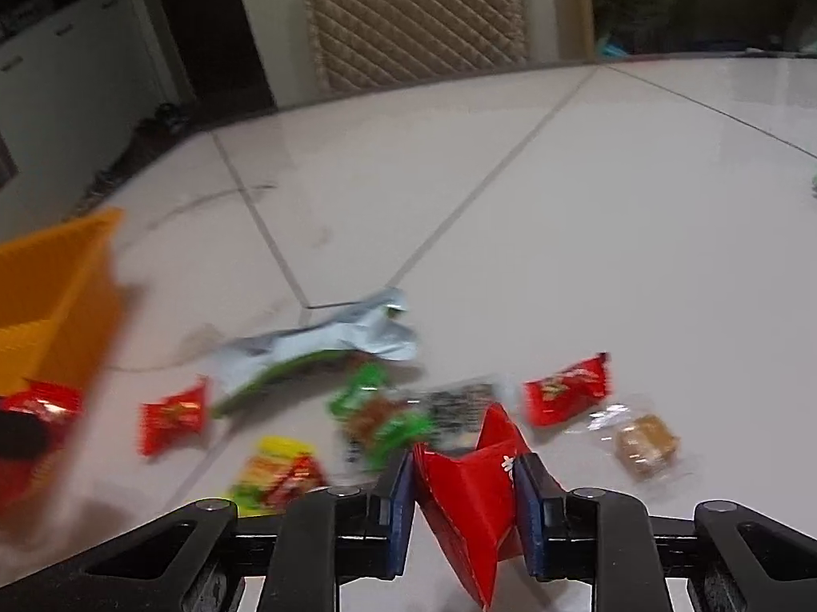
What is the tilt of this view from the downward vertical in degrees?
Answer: around 50°
